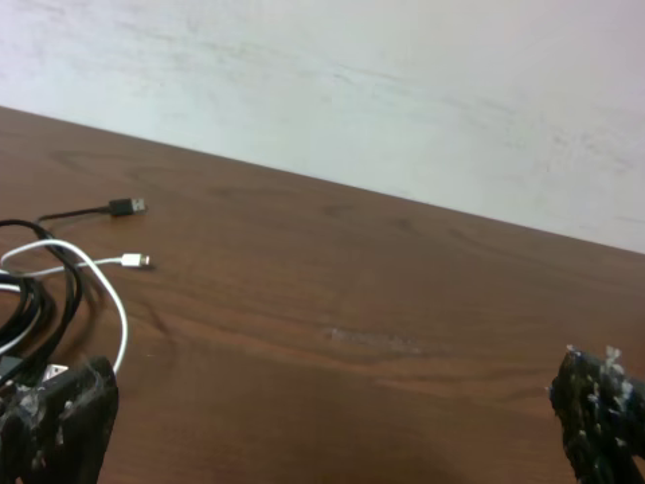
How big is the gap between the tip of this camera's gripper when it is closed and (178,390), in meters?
0.220

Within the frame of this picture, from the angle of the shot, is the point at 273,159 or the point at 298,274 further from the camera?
the point at 273,159

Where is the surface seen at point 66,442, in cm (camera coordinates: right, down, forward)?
(-4.5, 3.5, 7.7)

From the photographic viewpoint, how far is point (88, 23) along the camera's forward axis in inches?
21.18

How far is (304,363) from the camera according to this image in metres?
0.325

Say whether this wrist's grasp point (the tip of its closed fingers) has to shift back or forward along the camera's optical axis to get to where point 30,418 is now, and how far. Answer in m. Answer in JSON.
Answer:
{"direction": "back", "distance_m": 0.028}

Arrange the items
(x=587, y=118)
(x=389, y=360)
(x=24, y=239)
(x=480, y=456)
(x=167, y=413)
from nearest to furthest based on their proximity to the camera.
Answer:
1. (x=167, y=413)
2. (x=480, y=456)
3. (x=389, y=360)
4. (x=24, y=239)
5. (x=587, y=118)

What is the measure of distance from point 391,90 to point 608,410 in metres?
0.532

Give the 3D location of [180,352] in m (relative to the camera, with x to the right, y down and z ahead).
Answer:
(-0.100, 0.078, 0.310)

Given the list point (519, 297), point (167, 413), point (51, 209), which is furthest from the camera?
point (519, 297)

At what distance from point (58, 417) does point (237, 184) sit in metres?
0.492

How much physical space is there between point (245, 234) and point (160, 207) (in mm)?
96

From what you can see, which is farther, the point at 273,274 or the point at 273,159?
the point at 273,159

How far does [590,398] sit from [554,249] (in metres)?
0.571

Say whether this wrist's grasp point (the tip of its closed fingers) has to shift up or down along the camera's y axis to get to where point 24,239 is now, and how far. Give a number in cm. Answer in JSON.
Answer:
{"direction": "up", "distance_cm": 3.6}

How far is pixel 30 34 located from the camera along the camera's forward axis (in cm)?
55.0

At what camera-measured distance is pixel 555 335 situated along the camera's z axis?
0.422 meters

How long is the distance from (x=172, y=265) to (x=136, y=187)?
0.150 metres

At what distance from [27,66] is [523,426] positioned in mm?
697

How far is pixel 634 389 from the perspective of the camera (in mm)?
76

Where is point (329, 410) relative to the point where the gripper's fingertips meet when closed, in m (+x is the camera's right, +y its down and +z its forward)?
(0.004, 0.080, 0.200)

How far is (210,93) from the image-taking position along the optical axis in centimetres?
57.3

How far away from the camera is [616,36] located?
0.509m

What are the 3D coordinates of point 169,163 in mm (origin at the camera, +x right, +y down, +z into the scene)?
(-196, -101, 561)

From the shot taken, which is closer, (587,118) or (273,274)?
(273,274)

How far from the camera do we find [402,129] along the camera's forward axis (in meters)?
0.583

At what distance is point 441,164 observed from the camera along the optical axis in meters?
0.603
